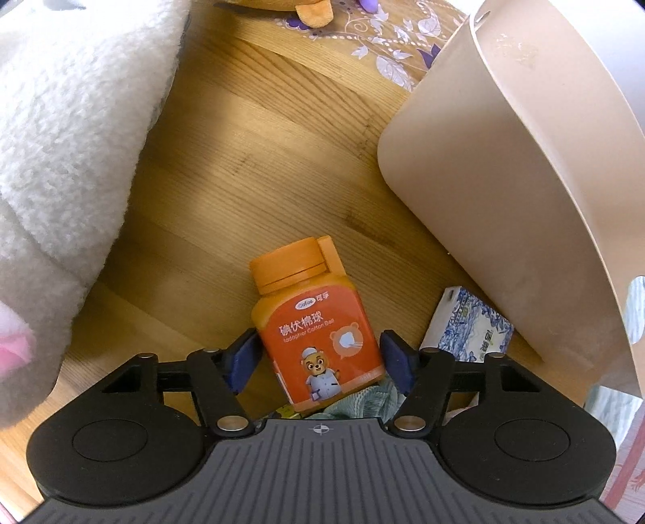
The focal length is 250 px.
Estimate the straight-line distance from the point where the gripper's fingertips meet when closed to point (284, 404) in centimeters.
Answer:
5.6

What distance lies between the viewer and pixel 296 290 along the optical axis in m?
0.112

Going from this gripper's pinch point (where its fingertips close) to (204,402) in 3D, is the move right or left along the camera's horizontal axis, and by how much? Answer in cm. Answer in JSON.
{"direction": "left", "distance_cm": 3.4}

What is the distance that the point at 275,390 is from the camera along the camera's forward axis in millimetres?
142

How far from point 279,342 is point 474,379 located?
8.6cm

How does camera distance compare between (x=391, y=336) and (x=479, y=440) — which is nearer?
(x=479, y=440)

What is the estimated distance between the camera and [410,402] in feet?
0.209

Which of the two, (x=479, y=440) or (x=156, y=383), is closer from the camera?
(x=479, y=440)

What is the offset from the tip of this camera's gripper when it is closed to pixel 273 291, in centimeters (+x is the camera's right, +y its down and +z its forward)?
(-2.1, -2.5, -1.5)

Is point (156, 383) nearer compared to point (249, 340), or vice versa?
point (156, 383)

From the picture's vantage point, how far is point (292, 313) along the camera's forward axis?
4.36 inches

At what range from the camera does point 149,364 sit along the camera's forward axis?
0.076 m

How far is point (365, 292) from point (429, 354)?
0.206ft

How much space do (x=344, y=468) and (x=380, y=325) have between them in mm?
112

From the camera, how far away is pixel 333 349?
11.2 cm

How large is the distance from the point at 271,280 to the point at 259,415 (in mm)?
93

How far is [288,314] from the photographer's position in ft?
0.363

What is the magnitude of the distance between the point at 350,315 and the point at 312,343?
22mm

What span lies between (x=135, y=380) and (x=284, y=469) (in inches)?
2.78

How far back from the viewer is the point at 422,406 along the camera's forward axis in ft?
0.202

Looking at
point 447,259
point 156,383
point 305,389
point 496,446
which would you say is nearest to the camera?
point 496,446

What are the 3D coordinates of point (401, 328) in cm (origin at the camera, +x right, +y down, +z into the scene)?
(5.4, 3.8, 15.4)

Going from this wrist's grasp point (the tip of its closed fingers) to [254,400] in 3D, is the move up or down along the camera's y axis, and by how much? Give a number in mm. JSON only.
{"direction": "down", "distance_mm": 47}

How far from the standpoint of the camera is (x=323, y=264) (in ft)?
0.392

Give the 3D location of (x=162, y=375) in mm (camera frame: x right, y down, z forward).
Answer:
(-60, 41, 77)

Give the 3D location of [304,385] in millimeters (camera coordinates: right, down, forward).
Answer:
(-6, 55, 111)

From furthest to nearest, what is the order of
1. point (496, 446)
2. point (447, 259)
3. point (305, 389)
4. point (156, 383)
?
point (447, 259), point (305, 389), point (156, 383), point (496, 446)
